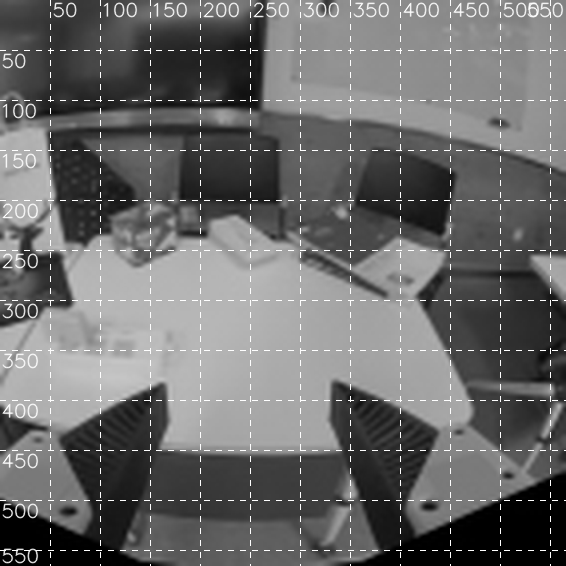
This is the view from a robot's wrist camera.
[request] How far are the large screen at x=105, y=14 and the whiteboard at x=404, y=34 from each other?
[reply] About 1402 millimetres
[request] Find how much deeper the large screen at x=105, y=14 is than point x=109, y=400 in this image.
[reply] About 600 millimetres
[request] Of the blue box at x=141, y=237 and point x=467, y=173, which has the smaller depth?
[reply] The blue box at x=141, y=237
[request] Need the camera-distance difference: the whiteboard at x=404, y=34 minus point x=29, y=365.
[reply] About 888 millimetres
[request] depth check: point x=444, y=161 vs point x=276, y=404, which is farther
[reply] Point x=444, y=161
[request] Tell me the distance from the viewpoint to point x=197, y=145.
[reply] About 1335 millimetres
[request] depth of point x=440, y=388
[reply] About 491 millimetres
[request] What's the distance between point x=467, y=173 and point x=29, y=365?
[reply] About 2182 millimetres
